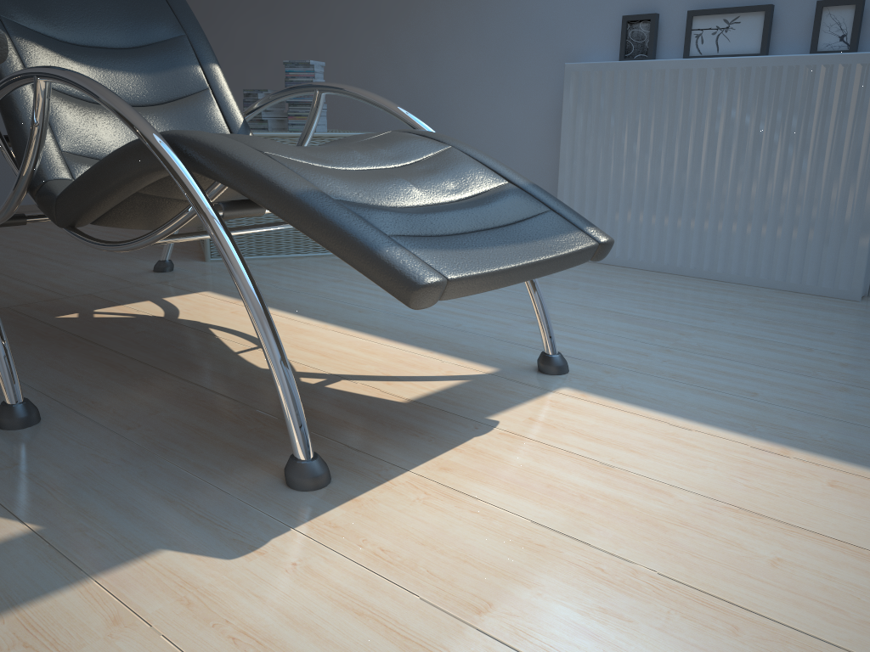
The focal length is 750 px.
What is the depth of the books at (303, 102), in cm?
324.6
